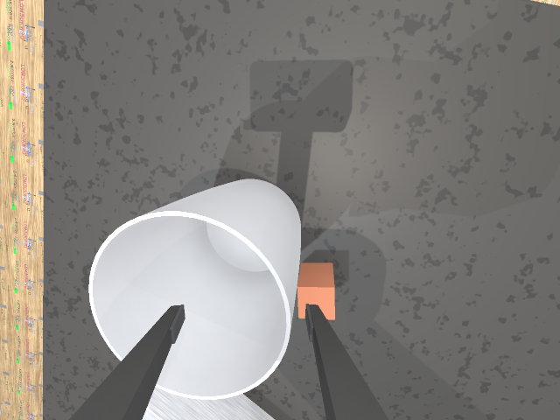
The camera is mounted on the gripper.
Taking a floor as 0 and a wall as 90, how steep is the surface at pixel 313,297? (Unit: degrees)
0
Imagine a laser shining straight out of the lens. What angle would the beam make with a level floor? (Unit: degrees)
73
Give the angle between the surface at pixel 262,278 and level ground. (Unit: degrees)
86
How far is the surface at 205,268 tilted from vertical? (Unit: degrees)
3
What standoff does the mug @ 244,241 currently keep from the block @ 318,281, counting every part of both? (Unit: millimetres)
7
